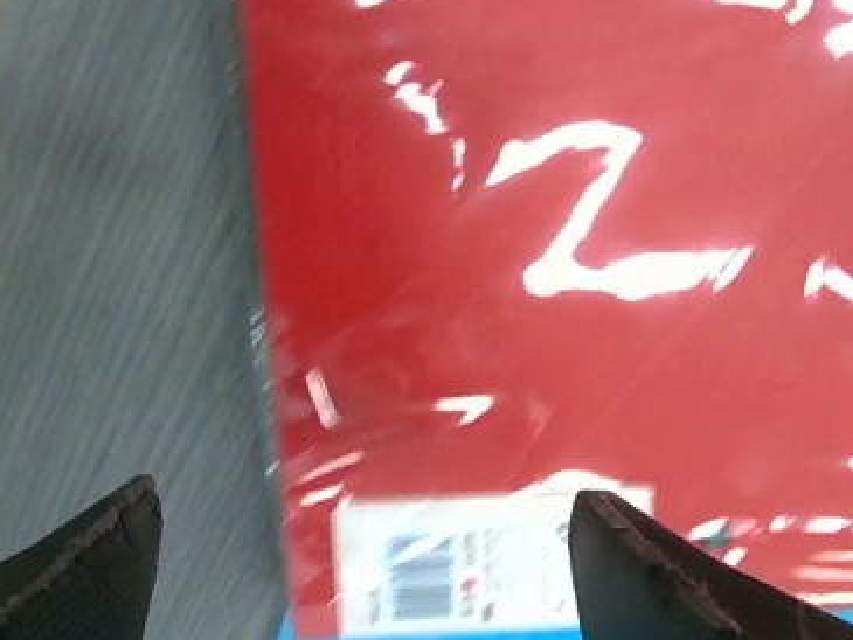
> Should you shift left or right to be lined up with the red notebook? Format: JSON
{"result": "right"}
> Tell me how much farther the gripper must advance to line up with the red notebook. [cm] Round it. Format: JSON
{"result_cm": 8}
